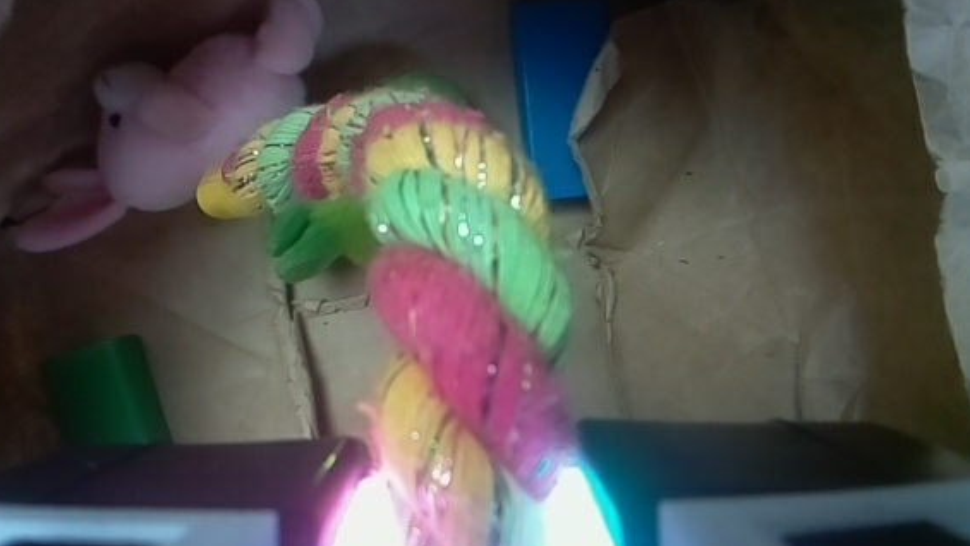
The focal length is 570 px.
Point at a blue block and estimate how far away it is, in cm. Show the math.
Position in the image: (558, 36)
Edges: (560, 0), (560, 198)
Apparent size = 198 - 0 = 198 px
Real size ~ 6.1 cm
Depth = focal length * real size / apparent size = 570 * 6.1 / 198 = 17.6 cm
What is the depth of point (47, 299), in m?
0.197
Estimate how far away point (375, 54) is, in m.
0.174
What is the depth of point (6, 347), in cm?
18.9
